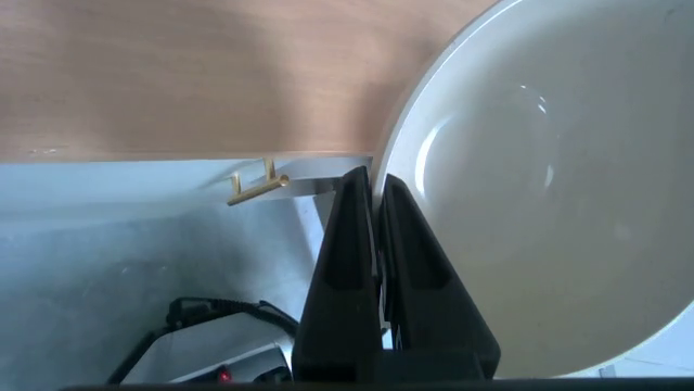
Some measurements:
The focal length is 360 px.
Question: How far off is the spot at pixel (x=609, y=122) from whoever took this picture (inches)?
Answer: about 5.9 inches

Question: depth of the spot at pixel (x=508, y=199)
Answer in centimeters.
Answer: about 16.5 centimeters

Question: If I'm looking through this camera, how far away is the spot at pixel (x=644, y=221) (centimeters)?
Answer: about 15.0 centimeters

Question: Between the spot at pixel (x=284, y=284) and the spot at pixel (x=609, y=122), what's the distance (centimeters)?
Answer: about 98.7 centimeters

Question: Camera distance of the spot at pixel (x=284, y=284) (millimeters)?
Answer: about 1049 millimeters

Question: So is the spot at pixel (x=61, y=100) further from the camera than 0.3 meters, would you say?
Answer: no

